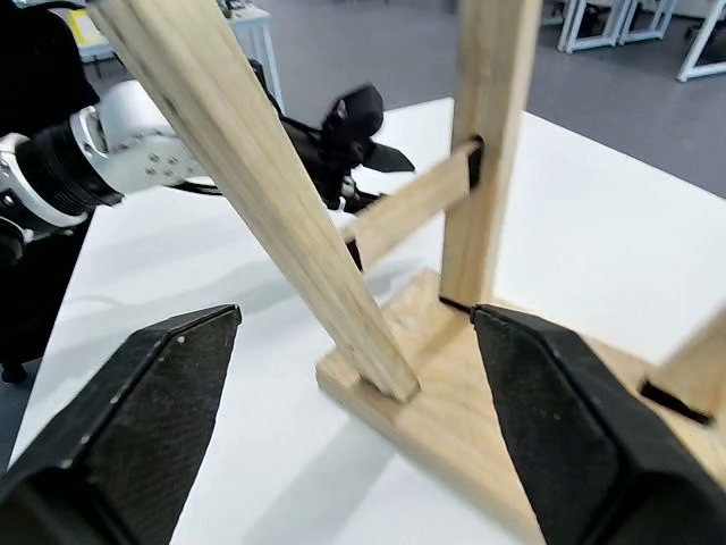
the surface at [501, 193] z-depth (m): 0.224
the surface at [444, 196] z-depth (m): 0.203
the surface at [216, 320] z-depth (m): 0.088
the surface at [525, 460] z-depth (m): 0.073
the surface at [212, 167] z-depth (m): 0.122
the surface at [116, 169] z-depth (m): 0.250
